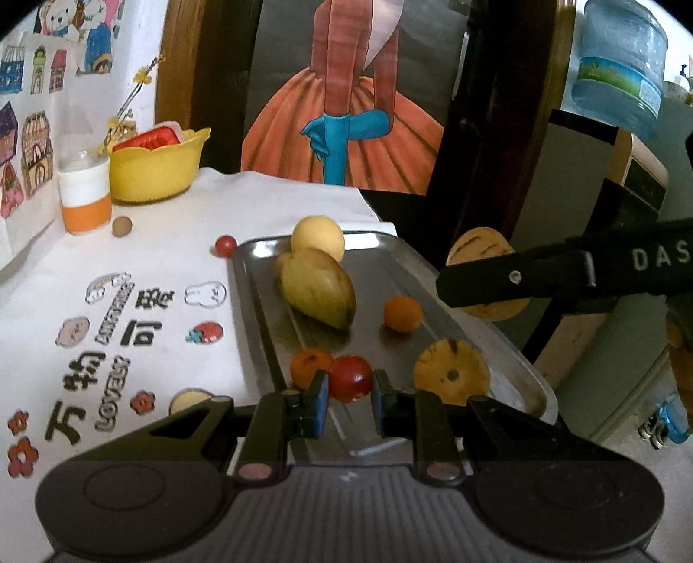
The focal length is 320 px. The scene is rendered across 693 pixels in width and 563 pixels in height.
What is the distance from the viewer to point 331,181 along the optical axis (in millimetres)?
899

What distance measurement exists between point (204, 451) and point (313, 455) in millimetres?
114

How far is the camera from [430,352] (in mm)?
198

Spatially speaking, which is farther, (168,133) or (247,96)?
(247,96)

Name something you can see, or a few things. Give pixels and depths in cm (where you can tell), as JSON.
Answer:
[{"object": "green-yellow mango", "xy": [316, 290], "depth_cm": 24.5}, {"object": "brown nut", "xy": [122, 226], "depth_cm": 32.7}, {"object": "water jug", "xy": [620, 65]}, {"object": "orange-and-white cup", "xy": [85, 204], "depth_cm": 30.1}, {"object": "spotted yellow fruit", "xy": [451, 375], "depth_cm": 18.5}, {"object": "metal tray", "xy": [511, 360], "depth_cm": 23.8}]

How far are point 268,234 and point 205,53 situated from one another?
51.1 cm

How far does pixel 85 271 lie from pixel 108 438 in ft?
0.724

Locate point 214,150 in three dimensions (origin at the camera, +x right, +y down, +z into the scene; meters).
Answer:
(-0.365, -0.406, 0.747)

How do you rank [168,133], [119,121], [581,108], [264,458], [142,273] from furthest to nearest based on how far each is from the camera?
1. [581,108]
2. [168,133]
3. [119,121]
4. [142,273]
5. [264,458]

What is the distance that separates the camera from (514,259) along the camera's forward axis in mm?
110

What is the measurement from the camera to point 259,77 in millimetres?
658

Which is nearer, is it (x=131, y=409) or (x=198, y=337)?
(x=131, y=409)

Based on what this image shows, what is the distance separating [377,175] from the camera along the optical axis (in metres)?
0.926

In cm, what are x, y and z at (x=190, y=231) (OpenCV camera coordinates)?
(-20.4, -8.9, 37.1)

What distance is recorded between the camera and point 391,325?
0.264m

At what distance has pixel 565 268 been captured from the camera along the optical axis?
3.21 inches

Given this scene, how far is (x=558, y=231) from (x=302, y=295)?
691mm

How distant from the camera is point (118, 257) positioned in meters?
0.296
